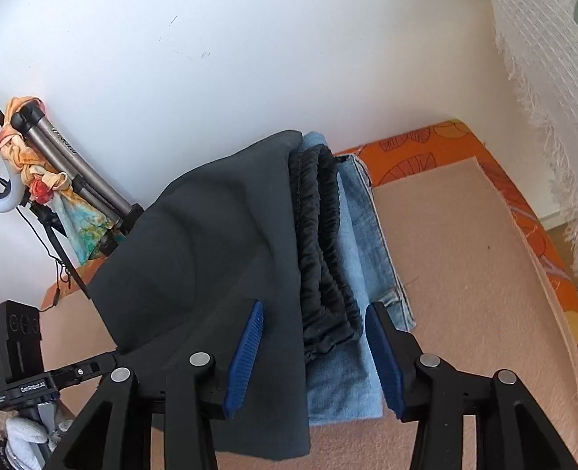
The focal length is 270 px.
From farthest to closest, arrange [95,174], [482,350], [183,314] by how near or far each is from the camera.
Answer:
[95,174] → [183,314] → [482,350]

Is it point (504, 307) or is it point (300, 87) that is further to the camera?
point (300, 87)

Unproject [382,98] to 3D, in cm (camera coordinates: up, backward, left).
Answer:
(15.2, -26.6, -10.1)

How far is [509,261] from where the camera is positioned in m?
0.14

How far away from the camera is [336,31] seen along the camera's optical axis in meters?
0.21

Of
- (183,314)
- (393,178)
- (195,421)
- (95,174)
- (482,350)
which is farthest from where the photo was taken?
(95,174)

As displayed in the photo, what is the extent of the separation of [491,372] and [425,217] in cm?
12.2

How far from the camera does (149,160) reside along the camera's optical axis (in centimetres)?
32.0

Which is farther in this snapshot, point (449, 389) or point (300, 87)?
point (300, 87)

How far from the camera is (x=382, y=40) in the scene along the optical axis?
21.5cm

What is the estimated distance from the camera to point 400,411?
2.41 inches

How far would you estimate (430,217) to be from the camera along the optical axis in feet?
0.61

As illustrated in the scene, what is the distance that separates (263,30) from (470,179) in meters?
0.23

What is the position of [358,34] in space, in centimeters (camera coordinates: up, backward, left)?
(19.9, -21.3, -6.4)

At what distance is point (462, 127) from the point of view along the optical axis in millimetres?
231

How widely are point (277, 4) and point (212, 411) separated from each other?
295mm

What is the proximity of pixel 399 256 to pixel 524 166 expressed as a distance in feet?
1.05

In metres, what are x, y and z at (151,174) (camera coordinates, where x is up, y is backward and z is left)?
(0.082, -0.336, 0.189)

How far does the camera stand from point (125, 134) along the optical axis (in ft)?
0.95

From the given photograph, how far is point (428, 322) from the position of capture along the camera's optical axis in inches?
5.68

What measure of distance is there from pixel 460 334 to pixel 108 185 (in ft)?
1.37

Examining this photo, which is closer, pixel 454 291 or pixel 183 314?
pixel 454 291

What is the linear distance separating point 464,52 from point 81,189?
490 mm
